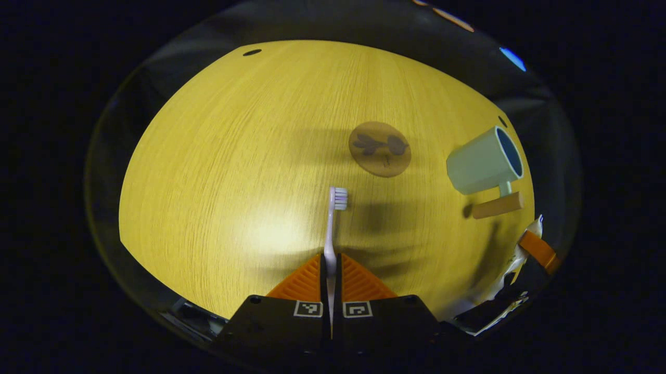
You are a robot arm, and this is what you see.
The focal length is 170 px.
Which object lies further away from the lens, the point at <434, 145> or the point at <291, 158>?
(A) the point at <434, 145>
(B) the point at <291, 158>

A

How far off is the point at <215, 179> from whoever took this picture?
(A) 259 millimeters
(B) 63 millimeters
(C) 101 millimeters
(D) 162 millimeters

D

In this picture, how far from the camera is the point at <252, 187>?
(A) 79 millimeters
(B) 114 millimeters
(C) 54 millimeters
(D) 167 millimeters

D

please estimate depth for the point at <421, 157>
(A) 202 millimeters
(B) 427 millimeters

A

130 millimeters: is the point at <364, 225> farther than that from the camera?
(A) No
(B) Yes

B

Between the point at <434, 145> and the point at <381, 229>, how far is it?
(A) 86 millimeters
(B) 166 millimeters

B

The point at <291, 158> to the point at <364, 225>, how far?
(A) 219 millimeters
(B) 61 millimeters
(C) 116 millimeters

C

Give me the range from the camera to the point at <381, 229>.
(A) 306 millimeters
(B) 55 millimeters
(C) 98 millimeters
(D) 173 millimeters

D

